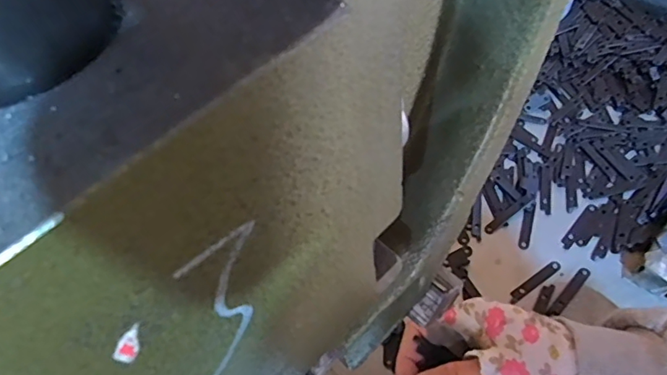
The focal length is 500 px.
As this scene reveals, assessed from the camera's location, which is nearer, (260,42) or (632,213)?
(260,42)

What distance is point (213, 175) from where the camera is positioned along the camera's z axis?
0.08 m

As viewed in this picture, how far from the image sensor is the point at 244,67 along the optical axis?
71mm

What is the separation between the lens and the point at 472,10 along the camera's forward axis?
151mm

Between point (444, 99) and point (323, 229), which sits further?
point (444, 99)

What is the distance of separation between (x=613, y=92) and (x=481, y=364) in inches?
14.42

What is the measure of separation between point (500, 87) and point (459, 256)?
0.29 metres

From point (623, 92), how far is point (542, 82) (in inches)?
3.13

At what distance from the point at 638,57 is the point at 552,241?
0.26 metres

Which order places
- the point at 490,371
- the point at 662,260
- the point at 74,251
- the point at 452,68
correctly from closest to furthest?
the point at 74,251
the point at 452,68
the point at 490,371
the point at 662,260

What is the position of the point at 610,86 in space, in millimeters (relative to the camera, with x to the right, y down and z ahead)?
(290, -106, 517)

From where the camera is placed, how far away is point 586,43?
54.9 centimetres

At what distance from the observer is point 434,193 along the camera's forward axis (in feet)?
0.59

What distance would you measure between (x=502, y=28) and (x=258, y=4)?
0.309 feet

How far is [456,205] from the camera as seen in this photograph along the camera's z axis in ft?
0.58

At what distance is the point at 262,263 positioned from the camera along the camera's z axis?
102mm

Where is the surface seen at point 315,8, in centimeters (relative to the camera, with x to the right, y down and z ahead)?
(-0.3, -2.8, 7.6)

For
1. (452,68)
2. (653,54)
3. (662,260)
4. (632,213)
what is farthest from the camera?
(653,54)

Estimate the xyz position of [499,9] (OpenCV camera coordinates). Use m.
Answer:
(0.049, -0.053, 0.145)

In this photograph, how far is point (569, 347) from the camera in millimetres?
284

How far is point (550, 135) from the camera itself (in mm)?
488

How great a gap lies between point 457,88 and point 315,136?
91 millimetres

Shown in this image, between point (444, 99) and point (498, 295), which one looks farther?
point (498, 295)
